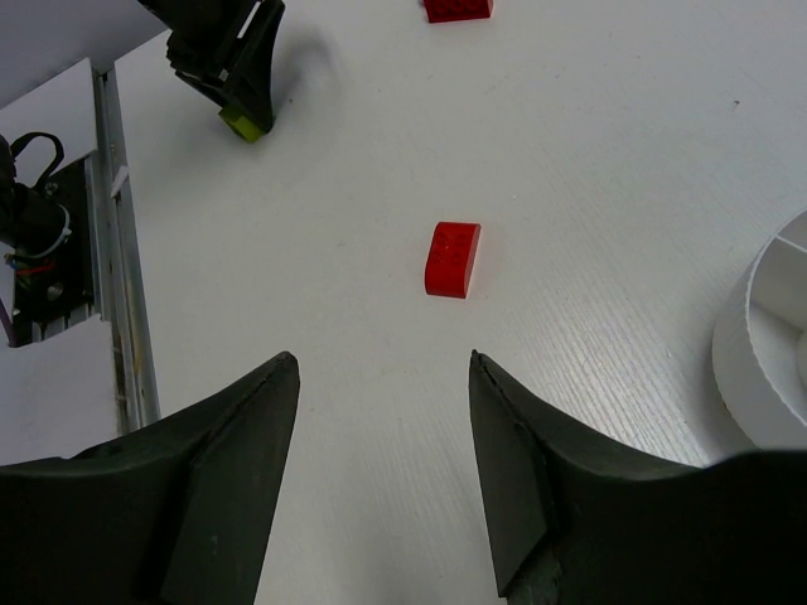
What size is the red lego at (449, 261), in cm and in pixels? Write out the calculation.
Real span ~ 5.8 cm
Endpoints: (443, 295), (458, 224)
Apparent span = sqrt((458 - 443)**2 + (295 - 224)**2) = 73 px
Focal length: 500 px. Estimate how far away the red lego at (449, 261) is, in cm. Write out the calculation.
Distance from the camera = focal length * real span / apparent span = 500 * 5.8 / 73 = 39.7 cm
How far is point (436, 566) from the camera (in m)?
0.316
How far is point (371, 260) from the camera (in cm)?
42.0
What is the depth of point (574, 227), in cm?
37.5
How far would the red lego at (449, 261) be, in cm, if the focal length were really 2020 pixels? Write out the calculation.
Distance from the camera = focal length * real span / apparent span = 2020 * 5.8 / 73 = 160.5 cm
